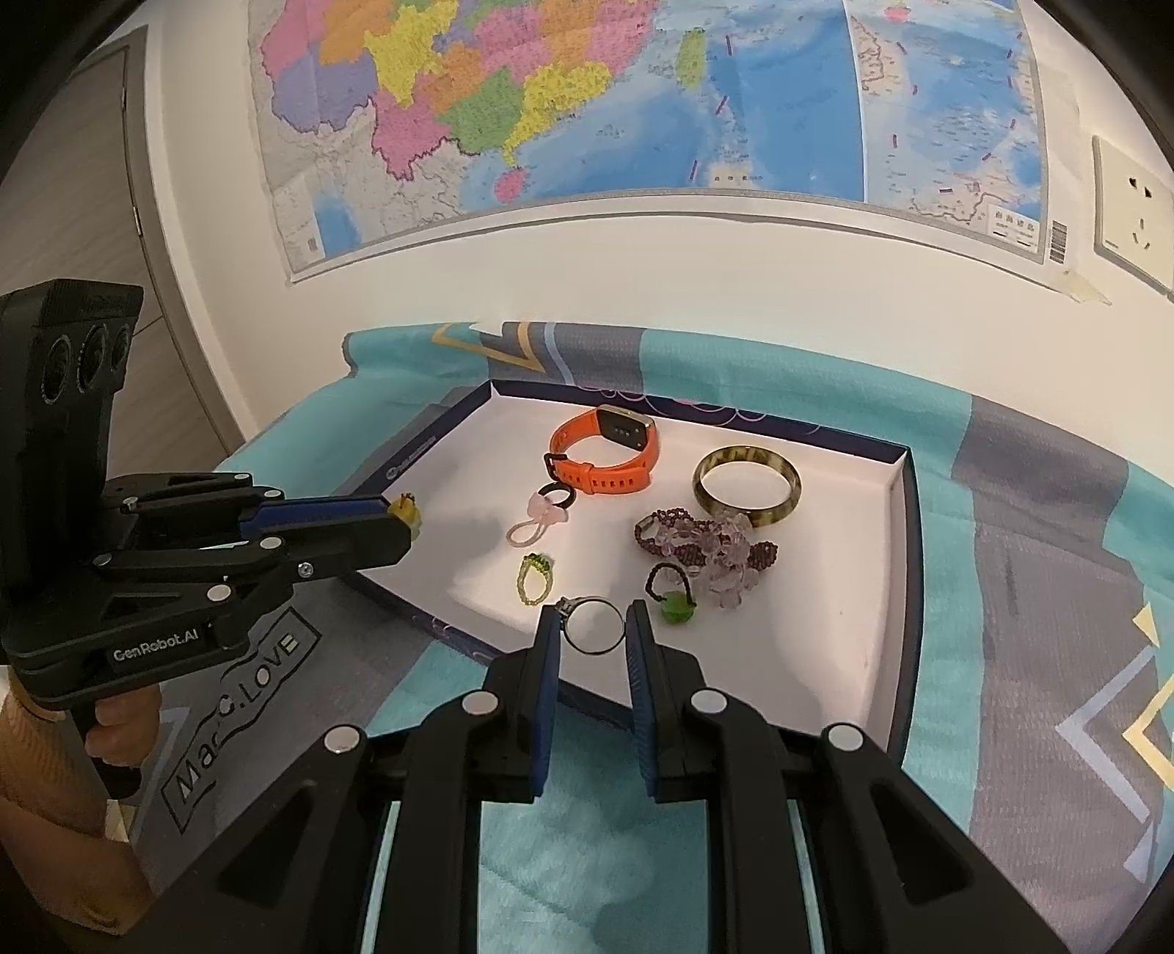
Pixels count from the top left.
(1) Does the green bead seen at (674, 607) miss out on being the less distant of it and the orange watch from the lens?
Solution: No
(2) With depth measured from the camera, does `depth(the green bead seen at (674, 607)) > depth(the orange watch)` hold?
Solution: No
